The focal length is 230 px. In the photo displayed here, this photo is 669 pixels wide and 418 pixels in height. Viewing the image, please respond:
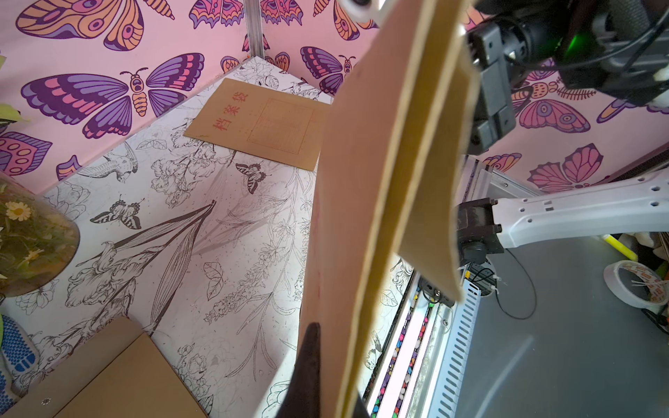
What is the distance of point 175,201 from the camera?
498mm

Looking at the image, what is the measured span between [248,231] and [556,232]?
1.685 ft

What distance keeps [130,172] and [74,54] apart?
216 millimetres

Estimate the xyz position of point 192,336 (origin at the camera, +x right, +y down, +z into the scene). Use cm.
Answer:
(-21.7, 20.5, 39.0)

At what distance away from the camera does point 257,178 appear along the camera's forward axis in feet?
1.808

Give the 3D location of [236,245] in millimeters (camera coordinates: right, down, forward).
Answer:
(-174, 75, 472)

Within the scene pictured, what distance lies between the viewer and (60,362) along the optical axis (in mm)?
354

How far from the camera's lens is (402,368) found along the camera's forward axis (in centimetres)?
40.5

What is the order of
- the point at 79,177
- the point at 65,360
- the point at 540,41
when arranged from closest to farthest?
the point at 540,41 < the point at 65,360 < the point at 79,177

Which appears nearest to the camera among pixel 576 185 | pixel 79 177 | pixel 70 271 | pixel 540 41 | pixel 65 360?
pixel 540 41

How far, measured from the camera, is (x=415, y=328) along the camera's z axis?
435 millimetres

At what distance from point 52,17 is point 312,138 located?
50.4cm

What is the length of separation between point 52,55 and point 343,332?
0.662m

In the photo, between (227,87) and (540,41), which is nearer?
(540,41)

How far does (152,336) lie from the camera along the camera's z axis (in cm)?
38.4

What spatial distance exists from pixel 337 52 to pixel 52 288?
0.779 m

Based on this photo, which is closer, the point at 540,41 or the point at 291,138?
the point at 540,41

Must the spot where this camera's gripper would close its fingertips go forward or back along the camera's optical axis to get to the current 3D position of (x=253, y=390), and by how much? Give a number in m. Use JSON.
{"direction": "forward", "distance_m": 0.272}

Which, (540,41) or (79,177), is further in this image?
(79,177)

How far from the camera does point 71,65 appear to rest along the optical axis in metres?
0.440

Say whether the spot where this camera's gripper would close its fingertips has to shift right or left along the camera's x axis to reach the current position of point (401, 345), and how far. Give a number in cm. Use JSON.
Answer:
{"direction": "right", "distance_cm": 13.9}

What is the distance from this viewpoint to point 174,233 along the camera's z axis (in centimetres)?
46.6

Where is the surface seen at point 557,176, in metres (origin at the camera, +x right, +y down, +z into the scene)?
(0.568, -0.064, 0.568)

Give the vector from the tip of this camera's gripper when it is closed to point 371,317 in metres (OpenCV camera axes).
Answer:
(0.011, -0.025, -0.039)

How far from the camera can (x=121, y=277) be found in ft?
1.371

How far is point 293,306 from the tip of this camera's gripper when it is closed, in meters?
0.362

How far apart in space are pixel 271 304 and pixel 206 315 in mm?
110
